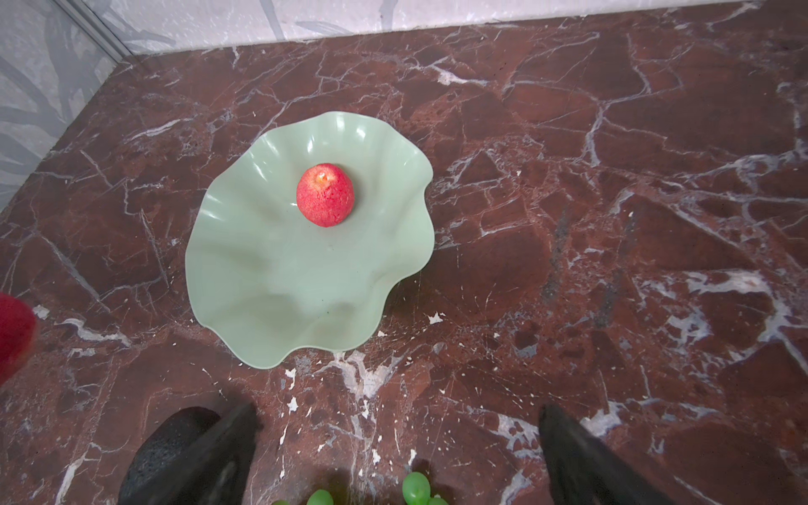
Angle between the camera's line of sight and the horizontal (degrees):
64
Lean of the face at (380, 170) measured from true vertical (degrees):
38
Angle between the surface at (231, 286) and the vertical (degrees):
32
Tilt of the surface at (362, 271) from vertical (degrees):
86
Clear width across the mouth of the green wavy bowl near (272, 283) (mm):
207
